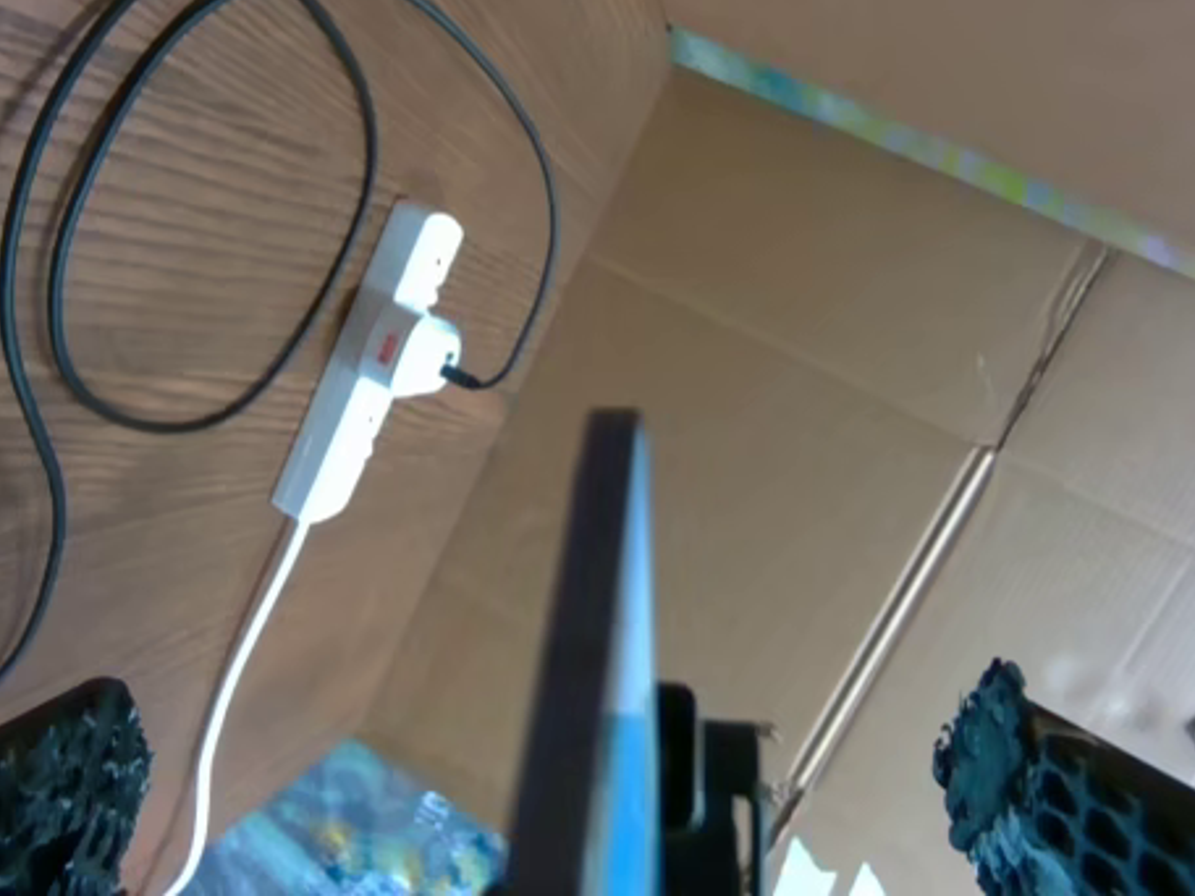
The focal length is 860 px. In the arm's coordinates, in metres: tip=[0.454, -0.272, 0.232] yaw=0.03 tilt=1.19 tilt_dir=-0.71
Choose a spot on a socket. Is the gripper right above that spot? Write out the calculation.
Socket: at (365, 357)
Spot straight below the gripper: left of the picture
Gap right in the picture: about 0.150 m
Gap up in the picture: about -0.323 m
Picture right, in the arm's axes = (cos(yaw), sin(yaw)) = (cos(0.03), sin(0.03)) = (1.000, 0.030)
Picture up, in the arm's axes = (-sin(yaw), cos(yaw)) = (-0.030, 1.000)
Move = gap right * picture right + gap up * picture up = 0.150 * (1.000, 0.030) + (-0.323) * (-0.030, 1.000) = (0.160, -0.319) m
Goal = tip + move = (0.454, -0.272) + (0.160, -0.319) = (0.614, -0.591) m
Length of the move = sqrt(0.160^2 + (-0.319)^2) = 0.357 m
Lined up (within 0.02 m)? 0.357 >= 0.02, so no
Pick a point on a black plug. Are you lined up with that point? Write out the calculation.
Black plug: at (470, 381)
Spot straight below the gripper: left of the picture
Gap right in the picture: about 0.177 m
Gap up in the picture: about -0.348 m
Picture right, in the arm's axes = (cos(yaw), sin(yaw)) = (cos(0.03), sin(0.03)) = (1.000, 0.030)
Picture up, in the arm's axes = (-sin(yaw), cos(yaw)) = (-0.030, 1.000)
Move = gap right * picture right + gap up * picture up = 0.177 * (1.000, 0.030) + (-0.348) * (-0.030, 1.000) = (0.187, -0.343) m
Goal = tip + move = (0.454, -0.272) + (0.187, -0.343) = (0.641, -0.615) m
Length of the move = sqrt(0.187^2 + (-0.343)^2) = 0.391 m
Lined up (within 0.02 m)? 0.391 >= 0.02, so no
